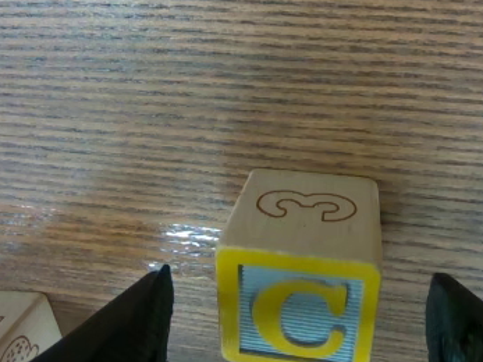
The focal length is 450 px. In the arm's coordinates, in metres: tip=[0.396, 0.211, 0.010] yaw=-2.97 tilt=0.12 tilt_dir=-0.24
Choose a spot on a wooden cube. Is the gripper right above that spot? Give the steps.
Wooden cube: pixel (298, 248)
Going straight down, the gripper lands at: (298, 294)
Offset right in the picture ≈ 0.000 m
Offset up in the picture ≈ 0.018 m
Picture right, in the arm's axes = (cos(yaw), sin(yaw)) = (cos(-2.97), sin(-2.97)) = (-0.985, -0.171)
Picture up, in the arm's axes = (-sin(yaw), cos(yaw)) = (0.171, -0.985)
Move = offset right × picture right + offset up × picture up = 0.000 × (-0.985, -0.171) + 0.018 × (0.171, -0.985) = (0.003, -0.018) m
Goal = tip + move = (0.396, 0.211) + (0.003, -0.018) = (0.399, 0.193) m
Length of the move = √(0.003² + (-0.018)²) = 0.018 m
Lined up (within 0.02 m)? 0.018 < 0.02, so yes
